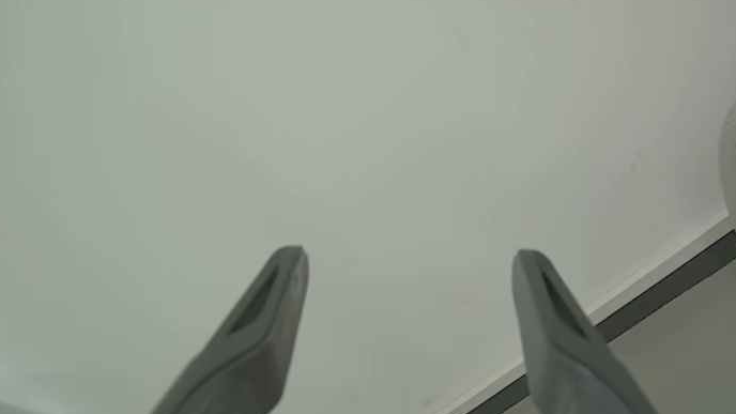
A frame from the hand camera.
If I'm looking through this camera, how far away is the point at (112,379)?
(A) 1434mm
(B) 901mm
B

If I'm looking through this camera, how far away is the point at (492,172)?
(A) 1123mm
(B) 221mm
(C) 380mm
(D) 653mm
D

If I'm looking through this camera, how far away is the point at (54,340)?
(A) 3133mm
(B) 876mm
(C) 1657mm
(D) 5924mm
B

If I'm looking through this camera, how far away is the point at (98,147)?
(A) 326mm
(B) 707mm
B

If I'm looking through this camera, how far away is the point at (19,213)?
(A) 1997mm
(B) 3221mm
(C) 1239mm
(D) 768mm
D

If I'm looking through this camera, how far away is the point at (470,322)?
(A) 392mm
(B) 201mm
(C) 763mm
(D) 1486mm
C

